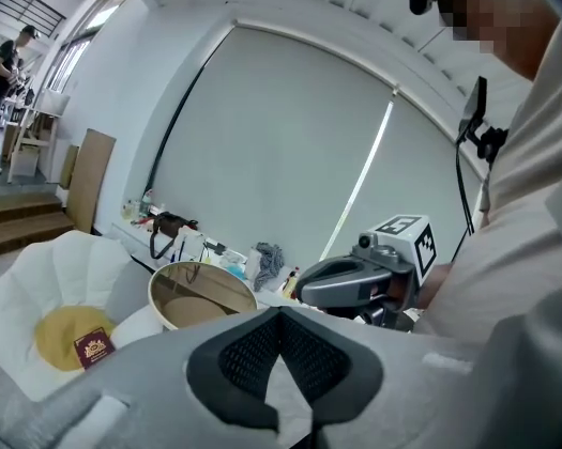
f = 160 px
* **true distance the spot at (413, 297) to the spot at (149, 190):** 1778 millimetres
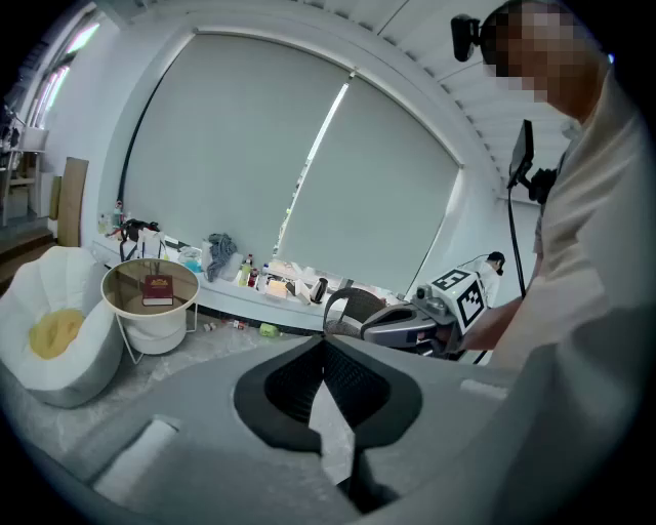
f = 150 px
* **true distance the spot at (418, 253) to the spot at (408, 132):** 1388 millimetres
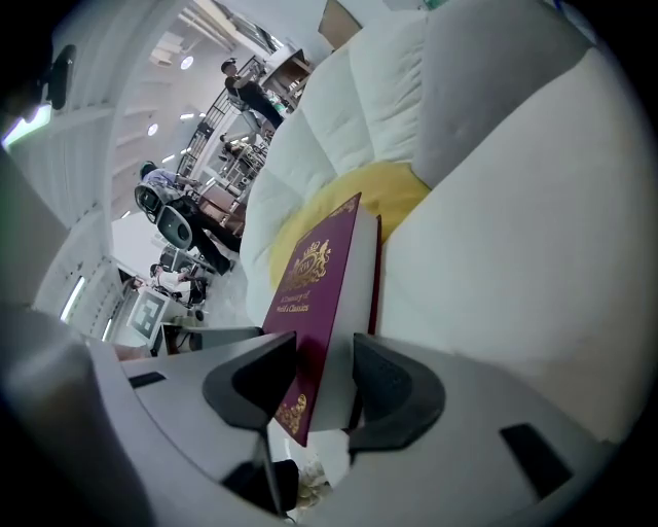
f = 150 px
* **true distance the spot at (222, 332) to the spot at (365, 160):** 466 millimetres
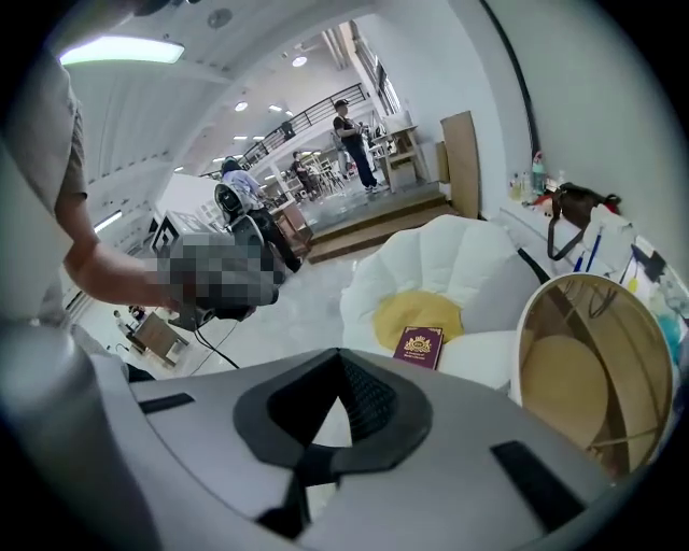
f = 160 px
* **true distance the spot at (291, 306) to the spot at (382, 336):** 1121 millimetres
